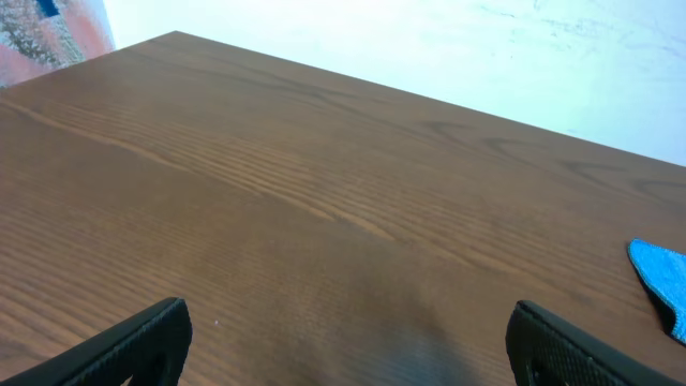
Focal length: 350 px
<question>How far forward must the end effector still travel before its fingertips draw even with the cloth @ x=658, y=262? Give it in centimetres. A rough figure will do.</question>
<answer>Around 21 cm.</answer>
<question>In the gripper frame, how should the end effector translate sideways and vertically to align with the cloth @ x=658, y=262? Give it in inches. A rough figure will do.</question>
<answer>Right: 13 in / down: 6 in.</answer>
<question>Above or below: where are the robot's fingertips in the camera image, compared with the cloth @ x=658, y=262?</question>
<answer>Below.</answer>
